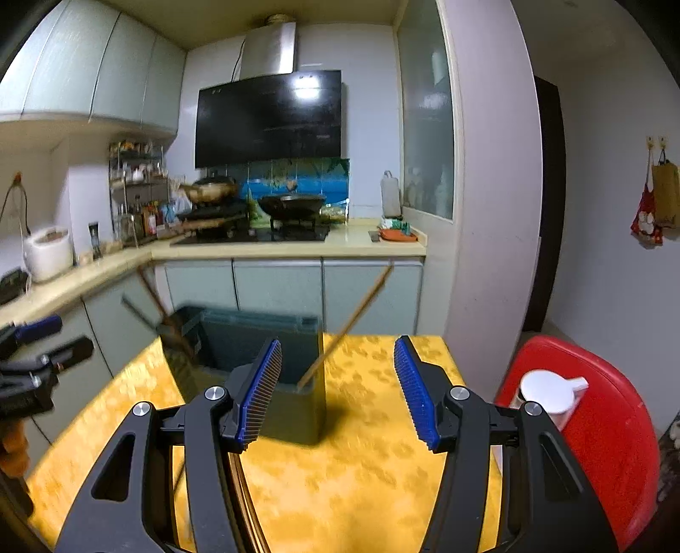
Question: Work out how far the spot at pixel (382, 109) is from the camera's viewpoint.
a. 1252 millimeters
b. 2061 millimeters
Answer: a

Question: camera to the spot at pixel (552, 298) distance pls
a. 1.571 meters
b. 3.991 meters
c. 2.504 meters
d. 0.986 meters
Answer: a

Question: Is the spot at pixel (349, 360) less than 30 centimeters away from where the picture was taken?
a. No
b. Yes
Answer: a

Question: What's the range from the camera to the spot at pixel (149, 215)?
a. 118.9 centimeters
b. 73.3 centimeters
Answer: a

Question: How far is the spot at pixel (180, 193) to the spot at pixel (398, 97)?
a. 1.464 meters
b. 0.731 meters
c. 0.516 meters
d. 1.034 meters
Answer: a

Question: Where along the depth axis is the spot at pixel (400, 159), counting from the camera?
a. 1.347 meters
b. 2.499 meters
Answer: a

